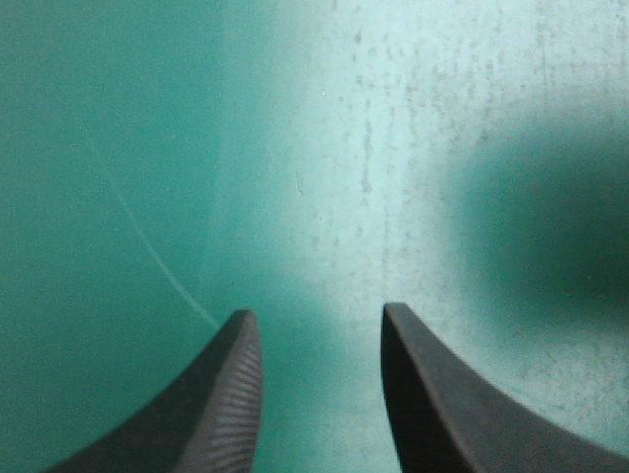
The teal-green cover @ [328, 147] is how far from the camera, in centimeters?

roughly 23.2 cm

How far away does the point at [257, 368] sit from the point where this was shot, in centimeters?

roughly 11.3 cm

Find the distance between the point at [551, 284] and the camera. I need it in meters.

roughly 0.231 m

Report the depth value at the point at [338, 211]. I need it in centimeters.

roughly 22.9 cm

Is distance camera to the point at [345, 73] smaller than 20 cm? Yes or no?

no

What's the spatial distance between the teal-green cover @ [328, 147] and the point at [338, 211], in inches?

roughly 1.2 in

